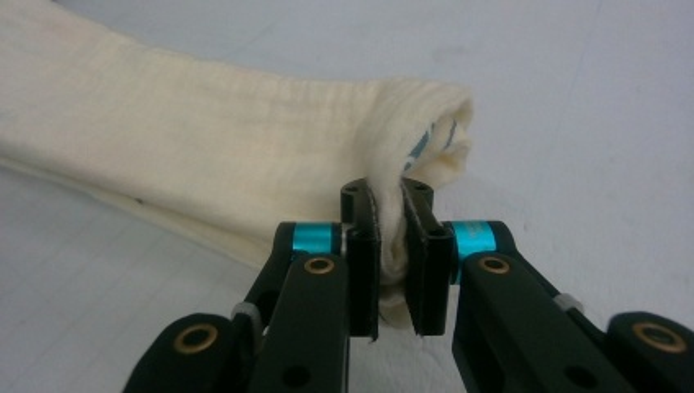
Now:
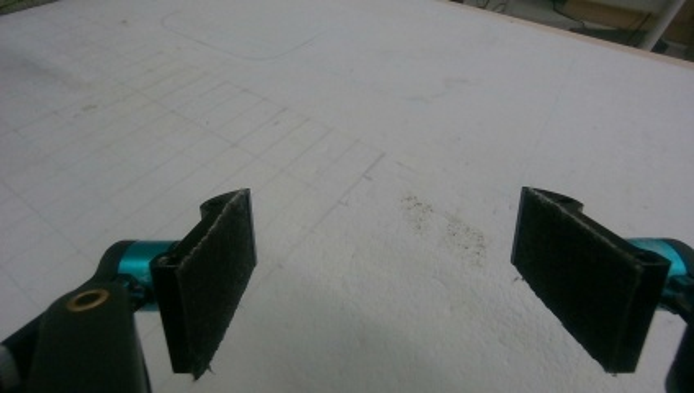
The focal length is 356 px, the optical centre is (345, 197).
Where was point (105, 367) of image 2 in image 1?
on the gripper
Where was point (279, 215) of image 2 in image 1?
[224, 279]
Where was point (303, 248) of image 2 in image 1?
hidden
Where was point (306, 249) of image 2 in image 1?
hidden
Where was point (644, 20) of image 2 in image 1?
out of view
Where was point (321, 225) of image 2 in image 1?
hidden
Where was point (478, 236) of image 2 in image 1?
hidden
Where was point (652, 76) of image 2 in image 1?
out of view
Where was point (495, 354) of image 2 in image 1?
out of view
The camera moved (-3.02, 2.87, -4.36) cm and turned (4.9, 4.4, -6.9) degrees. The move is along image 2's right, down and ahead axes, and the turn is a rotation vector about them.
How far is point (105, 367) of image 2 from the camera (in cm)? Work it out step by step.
Match in image 1: it moves with the camera, so can't triangulate
Estimated depth ~ 4.5 cm
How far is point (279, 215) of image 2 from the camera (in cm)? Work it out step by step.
Match in image 1: (224, 279)
Lens distortion: small
Without the rotation = (224, 279) rotated by (-4.9, -4.4, 6.9) degrees = (178, 297)
Disparity in x = 178 - 279 = -101 px
Pixels from centre = 178 - 345 = -167 px
Depth = (focal length * move right - pixels from centre * move ahead) / disparity = (356 * (-3.02) - (-167) * (-4.36)) / (-101) = (-1075.12 - 728.12) / (-101) = -1803.24 / (-101) = 17.9 cm
